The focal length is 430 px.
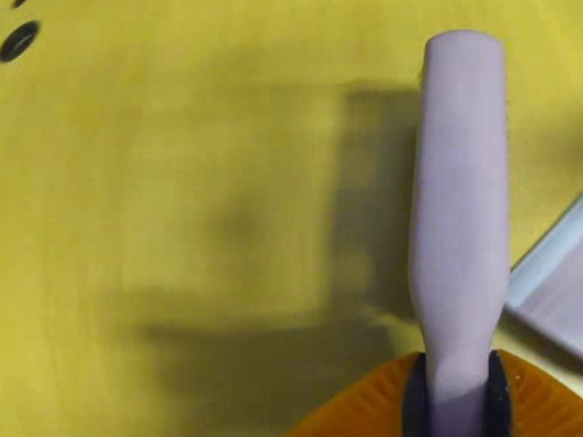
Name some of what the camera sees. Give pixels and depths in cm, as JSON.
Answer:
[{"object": "small broom", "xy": [457, 213], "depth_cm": 12.5}, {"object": "yellow worktop", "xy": [170, 213], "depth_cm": 23.3}]

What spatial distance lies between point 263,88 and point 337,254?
12.0cm

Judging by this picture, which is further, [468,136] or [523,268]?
[523,268]

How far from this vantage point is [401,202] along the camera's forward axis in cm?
21.2

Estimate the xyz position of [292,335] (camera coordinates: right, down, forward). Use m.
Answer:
(-0.003, 0.065, 0.205)

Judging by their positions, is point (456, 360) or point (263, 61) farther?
point (263, 61)

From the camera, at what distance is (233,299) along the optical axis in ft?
0.708

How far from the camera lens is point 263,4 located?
0.266 metres

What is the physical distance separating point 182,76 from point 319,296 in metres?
0.175

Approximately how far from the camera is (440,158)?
0.133m

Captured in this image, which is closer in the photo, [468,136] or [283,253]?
[468,136]

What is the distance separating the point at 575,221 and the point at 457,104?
0.116 m

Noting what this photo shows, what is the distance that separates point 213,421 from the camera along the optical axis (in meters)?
0.202

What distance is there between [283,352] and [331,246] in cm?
6.6

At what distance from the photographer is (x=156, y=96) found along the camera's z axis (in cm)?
25.8

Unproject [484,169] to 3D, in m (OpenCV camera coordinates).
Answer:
(0.062, -0.018, 0.126)

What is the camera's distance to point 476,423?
107 millimetres

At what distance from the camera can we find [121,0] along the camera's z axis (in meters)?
0.300
